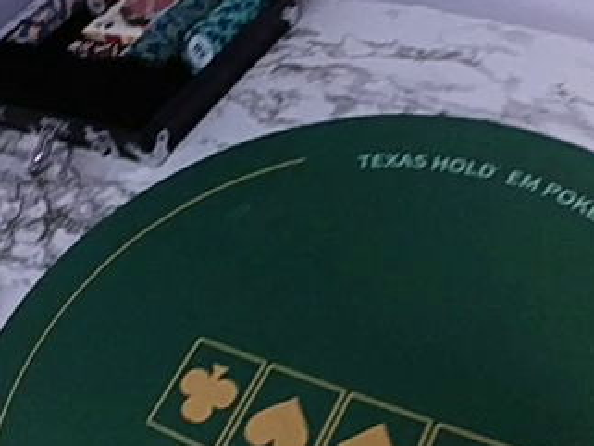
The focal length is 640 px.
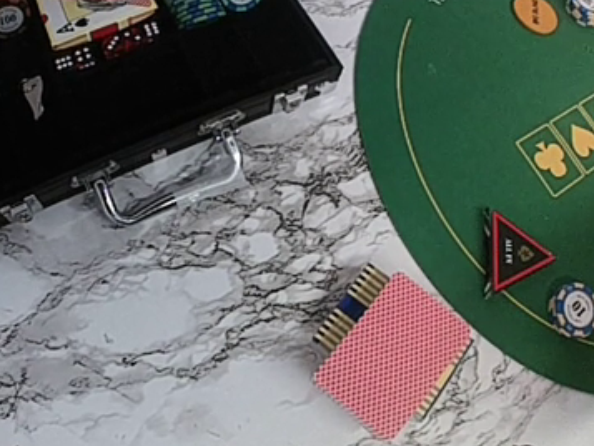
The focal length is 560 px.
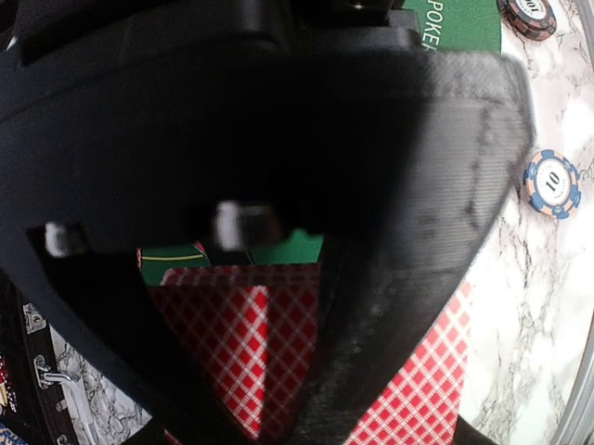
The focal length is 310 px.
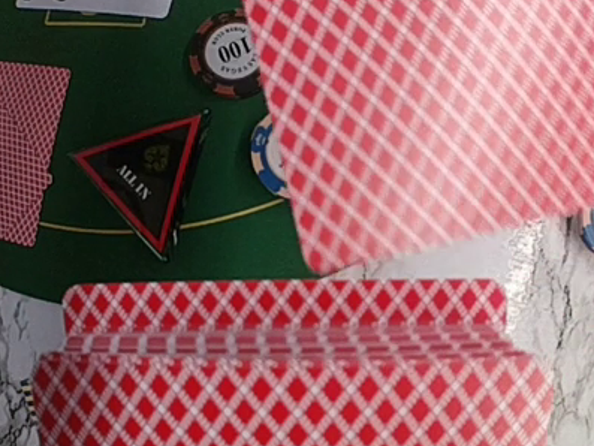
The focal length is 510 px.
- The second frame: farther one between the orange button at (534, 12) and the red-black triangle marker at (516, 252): The orange button.
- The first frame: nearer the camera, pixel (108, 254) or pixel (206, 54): Pixel (108, 254).
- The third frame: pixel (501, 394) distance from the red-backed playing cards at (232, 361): 211 millimeters.
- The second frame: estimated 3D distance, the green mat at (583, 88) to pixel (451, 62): 136 millimeters.
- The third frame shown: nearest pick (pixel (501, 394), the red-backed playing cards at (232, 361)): The red-backed playing cards at (232, 361).
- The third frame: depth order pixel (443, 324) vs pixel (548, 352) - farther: Pixel (548, 352).
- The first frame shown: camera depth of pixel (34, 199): 463 millimeters.
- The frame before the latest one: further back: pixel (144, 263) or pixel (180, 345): Pixel (144, 263).
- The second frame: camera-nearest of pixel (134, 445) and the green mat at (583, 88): Pixel (134, 445).
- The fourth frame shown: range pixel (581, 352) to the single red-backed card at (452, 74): 209 millimeters.
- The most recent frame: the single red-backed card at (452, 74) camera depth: 60 millimeters.
